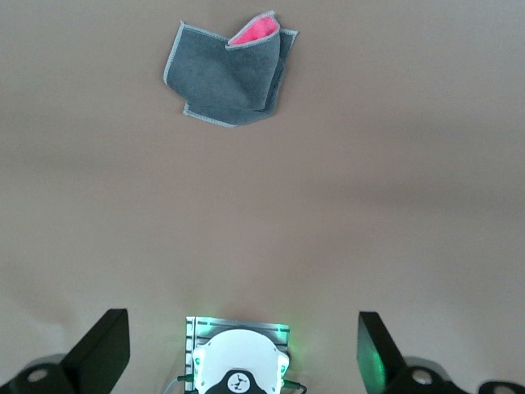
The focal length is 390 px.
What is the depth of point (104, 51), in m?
0.539
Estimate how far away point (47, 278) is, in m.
0.695
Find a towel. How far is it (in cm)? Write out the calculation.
Pixel: (226, 77)
Endpoints: (172, 47), (282, 79)
Span in pixels = √((282 − 172)² + (79 − 47)²) = 115 px
Real span ≈ 15.7 cm
Depth = focal length × real span / span in pixels = 390 × 15.7 / 115 = 53.2 cm
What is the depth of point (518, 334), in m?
0.745
